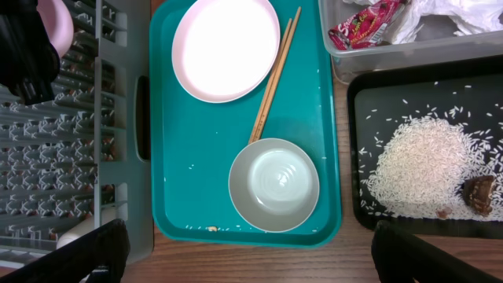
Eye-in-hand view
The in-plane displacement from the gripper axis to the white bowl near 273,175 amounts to 3.3 cm right and 12.9 cm down.
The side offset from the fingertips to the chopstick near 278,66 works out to 4.1 cm right.
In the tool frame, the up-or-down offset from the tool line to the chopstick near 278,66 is 1.4 cm up.
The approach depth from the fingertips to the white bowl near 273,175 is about 24.4 cm.
